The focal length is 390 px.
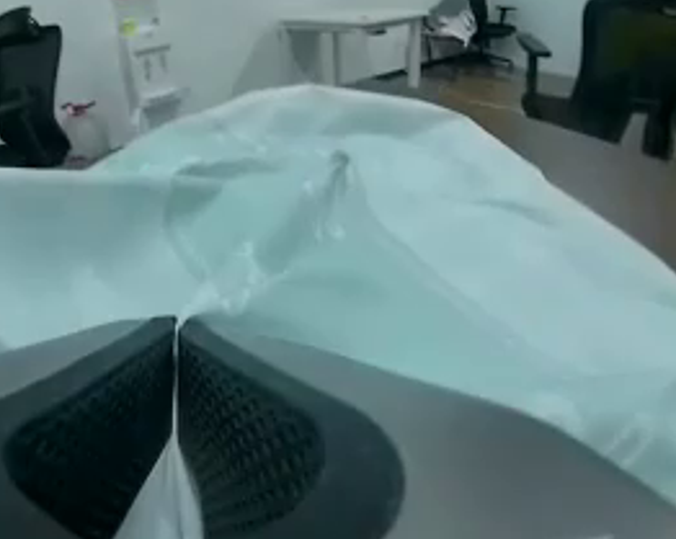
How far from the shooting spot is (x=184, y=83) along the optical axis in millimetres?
2255

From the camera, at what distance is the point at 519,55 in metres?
3.959

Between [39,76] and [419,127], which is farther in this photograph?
[39,76]

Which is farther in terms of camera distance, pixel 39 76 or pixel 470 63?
pixel 470 63

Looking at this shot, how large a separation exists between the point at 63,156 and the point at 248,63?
5.418 ft

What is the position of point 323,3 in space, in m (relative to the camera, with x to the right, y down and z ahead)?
(0.024, -2.050, 2.685)

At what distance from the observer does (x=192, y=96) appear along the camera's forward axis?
2.350 metres

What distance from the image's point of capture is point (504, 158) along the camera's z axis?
18.72 inches

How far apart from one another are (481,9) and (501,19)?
0.928 ft

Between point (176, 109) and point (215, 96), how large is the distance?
47.1cm

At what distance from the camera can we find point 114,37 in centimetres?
176.9

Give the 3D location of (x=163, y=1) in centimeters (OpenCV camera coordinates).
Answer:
(-98.8, -163.9, 184.7)

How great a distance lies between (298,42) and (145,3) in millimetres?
1320

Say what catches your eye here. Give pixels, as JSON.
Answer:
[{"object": "tablecloth", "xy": [370, 241]}]

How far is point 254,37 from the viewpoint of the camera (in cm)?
242.8

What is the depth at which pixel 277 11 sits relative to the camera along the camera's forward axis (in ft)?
8.006

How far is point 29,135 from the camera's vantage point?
109.5 centimetres
